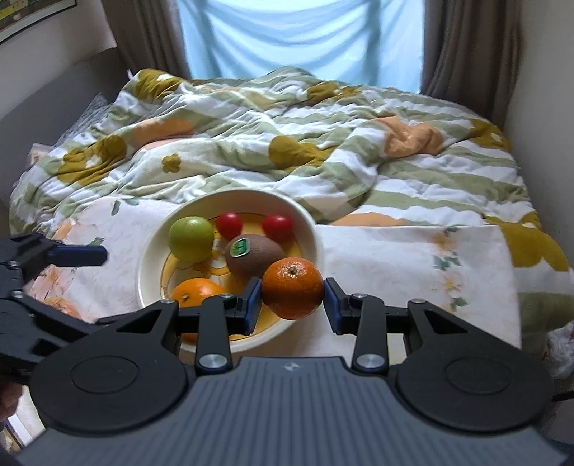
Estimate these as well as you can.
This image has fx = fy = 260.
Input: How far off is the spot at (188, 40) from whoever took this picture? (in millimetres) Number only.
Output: 1199
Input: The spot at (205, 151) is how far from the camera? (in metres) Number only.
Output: 0.716
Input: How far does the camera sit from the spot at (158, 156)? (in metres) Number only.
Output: 0.723
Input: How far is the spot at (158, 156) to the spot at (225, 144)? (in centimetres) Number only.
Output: 21.5
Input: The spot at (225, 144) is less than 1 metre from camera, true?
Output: yep
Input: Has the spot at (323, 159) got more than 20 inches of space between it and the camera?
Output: yep
